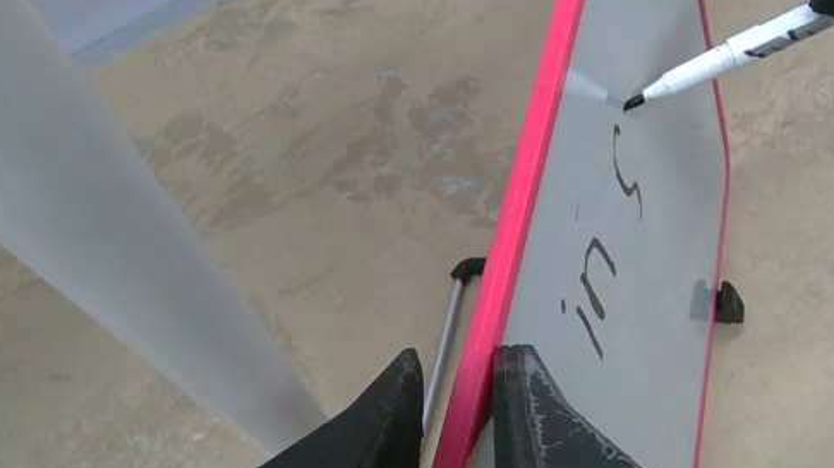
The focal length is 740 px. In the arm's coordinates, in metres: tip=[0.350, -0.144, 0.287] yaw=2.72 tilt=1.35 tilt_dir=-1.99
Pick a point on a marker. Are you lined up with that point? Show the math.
Marker: at (803, 21)
Going straight down, the gripper lands at: (469, 359)
Error right in the image ≈ 0.092 m
Error up in the image ≈ 0.105 m
Image right, in the arm's axes = (cos(yaw), sin(yaw)) = (cos(2.72), sin(2.72)) = (-0.912, 0.409)
Image up, in the arm's axes = (-sin(yaw), cos(yaw)) = (-0.409, -0.912)
Move = error right × image right + error up × image up = 0.092 × (-0.912, 0.409) + 0.105 × (-0.409, -0.912) = (-0.127, -0.058) m
Target = tip + move = (0.350, -0.144) + (-0.127, -0.058) = (0.223, -0.202) m
Length of the move = √((-0.127)² + (-0.058)²) = 0.140 m
Lined up (within 0.02 m)? 0.140 ≥ 0.02, so no
